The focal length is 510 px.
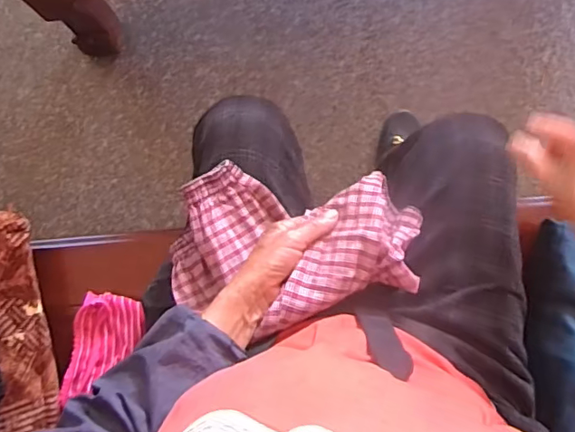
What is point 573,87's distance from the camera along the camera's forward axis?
1.069 metres

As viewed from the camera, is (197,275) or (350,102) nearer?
(197,275)

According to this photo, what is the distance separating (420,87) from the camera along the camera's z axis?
1083 mm

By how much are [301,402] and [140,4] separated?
0.989 m

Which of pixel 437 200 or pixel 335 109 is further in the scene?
pixel 335 109

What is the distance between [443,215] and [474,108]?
23.99 inches

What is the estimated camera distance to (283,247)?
50.1 cm

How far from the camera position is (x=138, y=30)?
105.8 centimetres

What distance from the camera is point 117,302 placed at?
2.102 ft

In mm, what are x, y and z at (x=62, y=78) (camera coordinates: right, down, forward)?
(-493, -300, 1047)

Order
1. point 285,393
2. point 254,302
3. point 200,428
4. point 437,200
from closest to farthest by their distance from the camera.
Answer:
point 200,428 < point 285,393 < point 254,302 < point 437,200

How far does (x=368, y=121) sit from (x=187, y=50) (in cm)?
42.4

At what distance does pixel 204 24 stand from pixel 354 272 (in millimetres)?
786

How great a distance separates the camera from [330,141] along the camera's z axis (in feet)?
3.523

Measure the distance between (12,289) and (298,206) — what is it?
351 millimetres

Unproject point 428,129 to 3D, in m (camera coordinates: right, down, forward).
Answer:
(0.164, -0.104, 0.606)

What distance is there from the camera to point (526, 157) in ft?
1.618

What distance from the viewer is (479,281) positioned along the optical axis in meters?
0.542

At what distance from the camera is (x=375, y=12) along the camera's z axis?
108.0 centimetres

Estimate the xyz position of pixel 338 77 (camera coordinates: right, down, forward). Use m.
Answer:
(0.105, -0.297, 1.068)

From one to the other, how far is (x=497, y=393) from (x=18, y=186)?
37.30 inches

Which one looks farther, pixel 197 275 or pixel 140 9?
pixel 140 9

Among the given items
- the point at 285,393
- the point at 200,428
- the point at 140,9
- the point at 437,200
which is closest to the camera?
the point at 200,428
